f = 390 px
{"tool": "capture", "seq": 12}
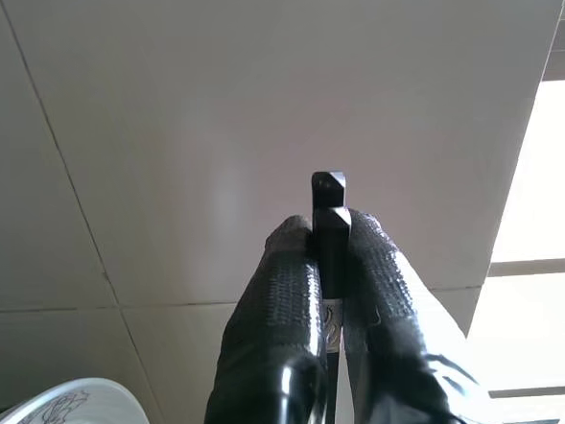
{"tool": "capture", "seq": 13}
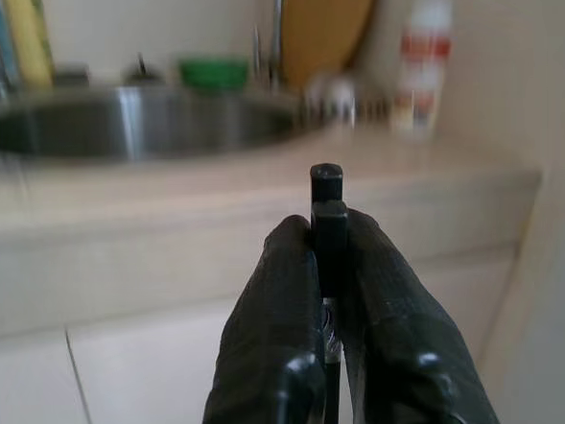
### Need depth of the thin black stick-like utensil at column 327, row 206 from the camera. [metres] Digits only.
0.082

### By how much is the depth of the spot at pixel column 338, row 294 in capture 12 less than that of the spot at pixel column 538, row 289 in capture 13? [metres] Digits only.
0.283

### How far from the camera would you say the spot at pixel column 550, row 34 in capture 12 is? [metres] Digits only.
0.190

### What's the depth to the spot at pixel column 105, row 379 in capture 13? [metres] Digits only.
0.305

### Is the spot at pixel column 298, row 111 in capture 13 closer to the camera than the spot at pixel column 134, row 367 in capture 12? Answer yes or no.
no

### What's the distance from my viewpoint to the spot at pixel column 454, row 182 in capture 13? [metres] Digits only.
0.333

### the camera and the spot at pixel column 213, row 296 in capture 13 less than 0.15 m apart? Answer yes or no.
no

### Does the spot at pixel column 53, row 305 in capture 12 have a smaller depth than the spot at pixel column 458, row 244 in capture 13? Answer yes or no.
yes

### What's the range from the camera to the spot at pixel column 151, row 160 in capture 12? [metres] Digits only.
0.229

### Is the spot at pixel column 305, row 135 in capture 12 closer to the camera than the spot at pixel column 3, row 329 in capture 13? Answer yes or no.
yes

